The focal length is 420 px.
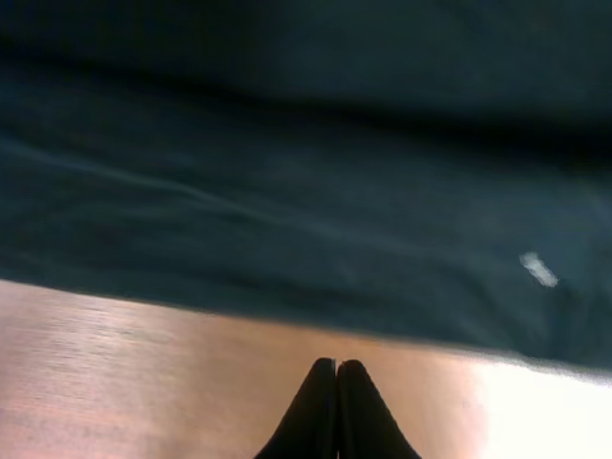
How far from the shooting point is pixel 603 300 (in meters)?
0.15

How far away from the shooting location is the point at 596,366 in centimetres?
16.4

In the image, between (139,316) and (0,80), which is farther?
(139,316)

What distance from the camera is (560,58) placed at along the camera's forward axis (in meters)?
0.13

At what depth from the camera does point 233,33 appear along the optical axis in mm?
147

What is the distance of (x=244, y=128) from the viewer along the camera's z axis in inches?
6.27

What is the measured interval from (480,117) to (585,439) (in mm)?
156

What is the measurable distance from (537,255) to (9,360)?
270 millimetres

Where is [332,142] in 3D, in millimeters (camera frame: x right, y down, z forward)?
(10, -33, 154)

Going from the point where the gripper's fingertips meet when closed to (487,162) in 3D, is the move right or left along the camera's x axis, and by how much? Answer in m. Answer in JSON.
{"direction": "right", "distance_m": 0.059}

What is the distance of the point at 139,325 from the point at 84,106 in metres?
0.10

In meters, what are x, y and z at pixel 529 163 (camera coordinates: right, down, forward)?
(0.080, -0.024, 0.142)

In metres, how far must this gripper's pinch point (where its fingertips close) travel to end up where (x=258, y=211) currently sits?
0.09

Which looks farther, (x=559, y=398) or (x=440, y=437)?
(x=440, y=437)

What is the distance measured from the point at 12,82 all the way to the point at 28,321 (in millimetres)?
119

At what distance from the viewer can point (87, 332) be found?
8.46 inches

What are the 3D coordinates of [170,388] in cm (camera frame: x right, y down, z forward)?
(-6.9, 8.2, 21.8)

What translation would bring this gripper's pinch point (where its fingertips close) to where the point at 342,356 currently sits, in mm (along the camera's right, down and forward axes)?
(10, 24, 95)

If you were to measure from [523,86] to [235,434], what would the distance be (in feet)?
0.69

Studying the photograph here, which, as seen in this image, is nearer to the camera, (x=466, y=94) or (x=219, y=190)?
(x=466, y=94)

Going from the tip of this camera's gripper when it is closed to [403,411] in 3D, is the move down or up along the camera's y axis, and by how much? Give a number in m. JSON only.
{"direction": "down", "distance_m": 0.052}

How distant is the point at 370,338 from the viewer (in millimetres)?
182

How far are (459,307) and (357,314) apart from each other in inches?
1.68

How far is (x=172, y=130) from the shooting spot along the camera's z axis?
166 millimetres

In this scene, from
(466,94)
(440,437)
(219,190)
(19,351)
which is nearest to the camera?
(466,94)

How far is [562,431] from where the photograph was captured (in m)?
0.18

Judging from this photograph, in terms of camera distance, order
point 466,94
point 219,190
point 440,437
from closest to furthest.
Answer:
point 466,94, point 219,190, point 440,437
